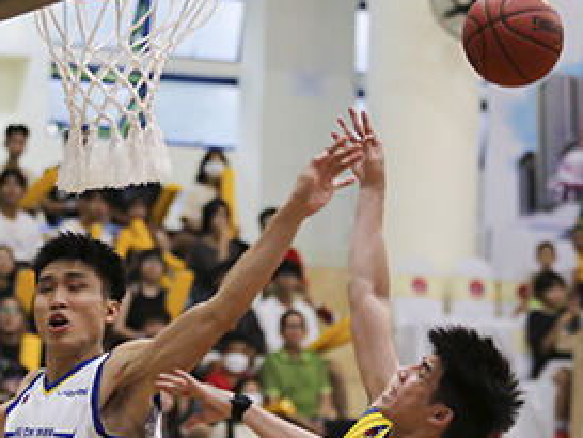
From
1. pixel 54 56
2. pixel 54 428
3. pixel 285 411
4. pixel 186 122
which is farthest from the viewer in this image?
pixel 186 122

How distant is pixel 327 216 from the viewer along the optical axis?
1720 centimetres

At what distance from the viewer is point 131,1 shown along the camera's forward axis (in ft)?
21.5

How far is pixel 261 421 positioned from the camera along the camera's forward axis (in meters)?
4.49

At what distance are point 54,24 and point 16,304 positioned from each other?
479 cm

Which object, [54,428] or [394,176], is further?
[394,176]

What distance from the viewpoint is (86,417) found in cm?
515

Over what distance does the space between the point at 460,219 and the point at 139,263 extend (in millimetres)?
3990

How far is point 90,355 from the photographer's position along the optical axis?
17.6 feet

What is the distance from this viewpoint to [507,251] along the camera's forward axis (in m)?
14.9

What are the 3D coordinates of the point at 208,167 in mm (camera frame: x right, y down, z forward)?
(-679, -418, 13317)

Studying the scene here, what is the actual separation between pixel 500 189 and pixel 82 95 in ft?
30.5

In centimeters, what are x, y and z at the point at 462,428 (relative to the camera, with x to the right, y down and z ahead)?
(49, 60, 479)

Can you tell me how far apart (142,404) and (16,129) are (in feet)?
24.3

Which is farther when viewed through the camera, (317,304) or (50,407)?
(317,304)

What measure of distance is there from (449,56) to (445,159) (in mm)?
916

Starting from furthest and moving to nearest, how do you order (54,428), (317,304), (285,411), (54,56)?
(317,304) → (285,411) → (54,56) → (54,428)

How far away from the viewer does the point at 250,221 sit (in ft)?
55.7

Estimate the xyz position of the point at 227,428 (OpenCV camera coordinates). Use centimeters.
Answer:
(-43, 139, 1086)

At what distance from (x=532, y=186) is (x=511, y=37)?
29.4 feet

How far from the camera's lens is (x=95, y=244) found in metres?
5.34

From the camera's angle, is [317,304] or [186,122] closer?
[317,304]

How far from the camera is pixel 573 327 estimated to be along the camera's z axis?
1325 cm
